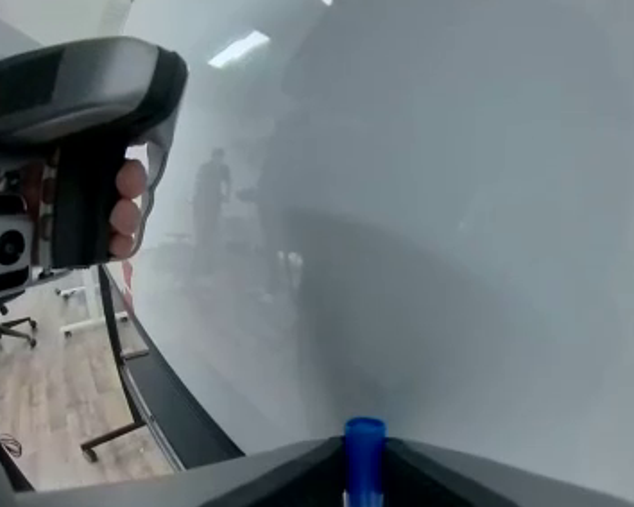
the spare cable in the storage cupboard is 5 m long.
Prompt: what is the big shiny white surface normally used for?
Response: it's normally used for writing and drawing on with dry-erase markers.

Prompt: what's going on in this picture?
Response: a gripper is holding a blue-capped marker in front of a big glossy whiteboard, with a hand gripping a grey and black device on the left and a wood-look floor below.

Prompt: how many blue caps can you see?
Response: there's just one blue cap.

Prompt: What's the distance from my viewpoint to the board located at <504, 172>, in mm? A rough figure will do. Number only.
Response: 72

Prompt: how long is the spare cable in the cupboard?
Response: it's 5 m long.

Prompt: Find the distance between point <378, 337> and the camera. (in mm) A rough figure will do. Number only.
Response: 104

